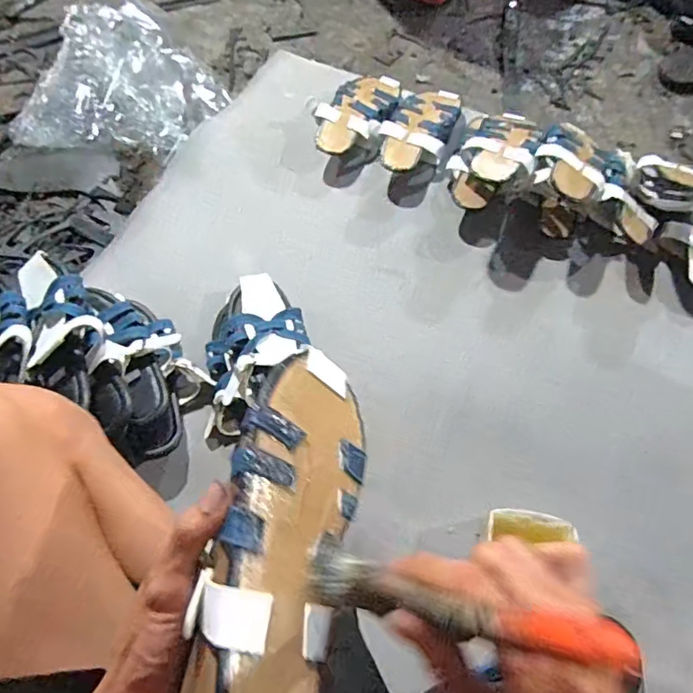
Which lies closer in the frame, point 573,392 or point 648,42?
point 573,392

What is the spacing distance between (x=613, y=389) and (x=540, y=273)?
200mm

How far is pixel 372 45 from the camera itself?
3.186 ft

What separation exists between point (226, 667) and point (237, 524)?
0.063m

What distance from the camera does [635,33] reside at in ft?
3.118

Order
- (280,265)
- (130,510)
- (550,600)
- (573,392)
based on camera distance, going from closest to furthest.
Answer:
(550,600)
(130,510)
(573,392)
(280,265)

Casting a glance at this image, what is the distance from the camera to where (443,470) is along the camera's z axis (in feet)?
2.072

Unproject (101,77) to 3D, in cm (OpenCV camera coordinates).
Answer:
(-43.6, -47.7, 88.6)

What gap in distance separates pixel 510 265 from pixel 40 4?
110.5cm

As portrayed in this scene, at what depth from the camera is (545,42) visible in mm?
956

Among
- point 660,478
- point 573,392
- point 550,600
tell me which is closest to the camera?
point 550,600

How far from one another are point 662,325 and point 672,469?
217 mm

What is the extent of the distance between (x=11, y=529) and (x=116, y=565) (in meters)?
0.080

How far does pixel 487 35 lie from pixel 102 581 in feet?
3.534

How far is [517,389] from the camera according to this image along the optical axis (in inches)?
26.64

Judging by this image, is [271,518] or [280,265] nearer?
[271,518]

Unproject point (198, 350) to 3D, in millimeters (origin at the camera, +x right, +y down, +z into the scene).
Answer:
(-202, 6, 681)

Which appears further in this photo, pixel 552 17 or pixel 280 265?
pixel 552 17

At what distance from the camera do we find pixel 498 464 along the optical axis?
64.3 cm

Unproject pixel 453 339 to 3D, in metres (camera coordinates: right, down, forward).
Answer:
(0.151, -0.010, 0.709)

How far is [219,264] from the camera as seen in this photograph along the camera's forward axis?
72.5 cm

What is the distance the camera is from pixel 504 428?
66.1 centimetres

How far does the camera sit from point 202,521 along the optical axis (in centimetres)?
27.1
